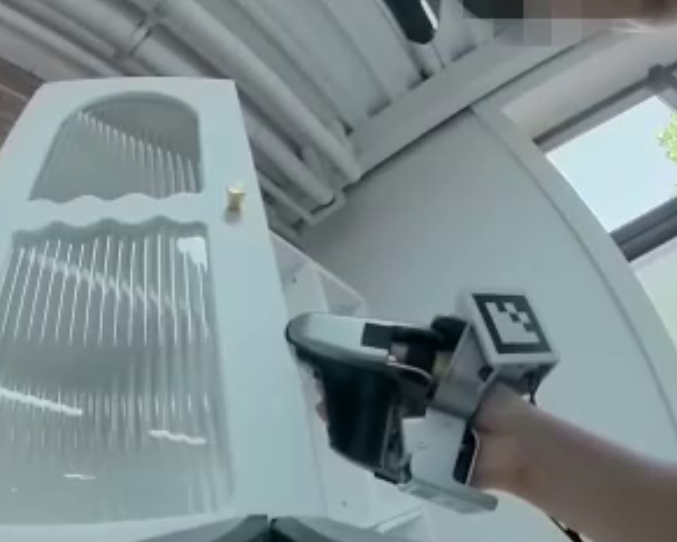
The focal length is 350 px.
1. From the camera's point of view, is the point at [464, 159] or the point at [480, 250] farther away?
The point at [464, 159] is more distant.
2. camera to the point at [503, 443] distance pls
It's roughly 0.20 metres from the lens.
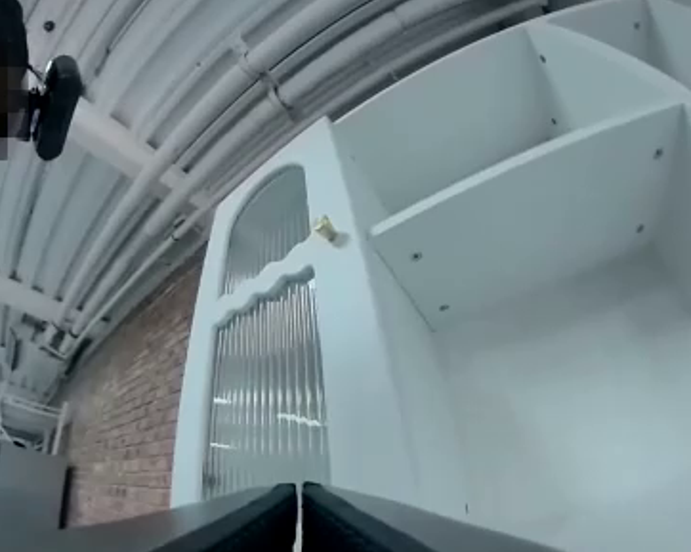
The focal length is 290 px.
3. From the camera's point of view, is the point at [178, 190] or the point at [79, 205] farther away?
The point at [79, 205] is more distant.
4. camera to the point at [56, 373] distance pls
It's roughly 2.24 metres from the lens.
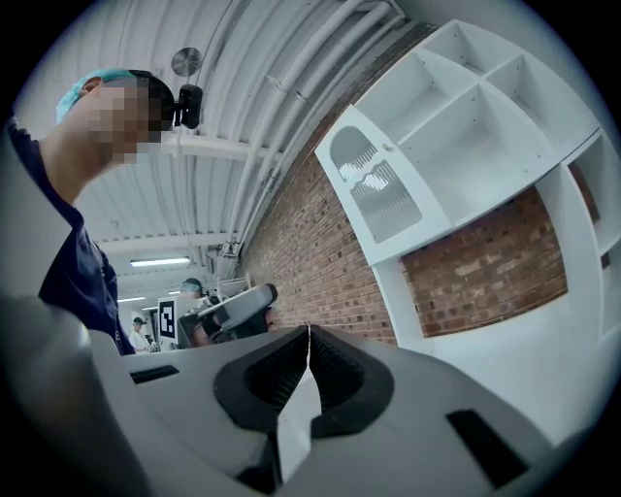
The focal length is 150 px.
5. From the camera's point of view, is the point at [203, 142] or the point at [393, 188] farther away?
The point at [203, 142] is more distant.
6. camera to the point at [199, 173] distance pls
It's roughly 1.44 metres from the lens.
